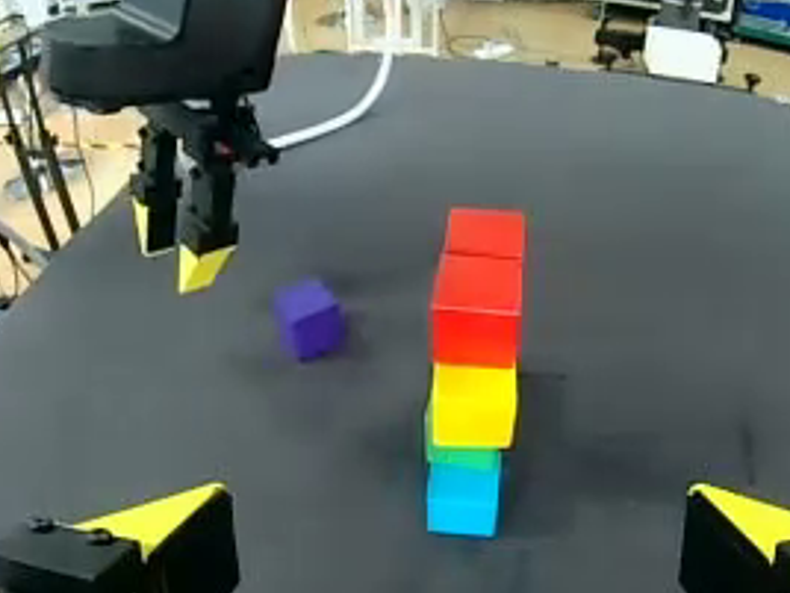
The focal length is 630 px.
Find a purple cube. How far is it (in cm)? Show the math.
Position in the image: (308, 323)
Opposite edges: (296, 285), (323, 356)
Apparent size = √((323 − 296)² + (356 − 285)²) = 76 px
Physical size ≈ 4.4 cm
Distance from the camera = focal length × physical size ÷ apparent size = 630 × 4.4 ÷ 76 = 36.5 cm
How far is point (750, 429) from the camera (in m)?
0.31
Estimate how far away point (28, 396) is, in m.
0.30
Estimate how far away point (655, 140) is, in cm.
58.1
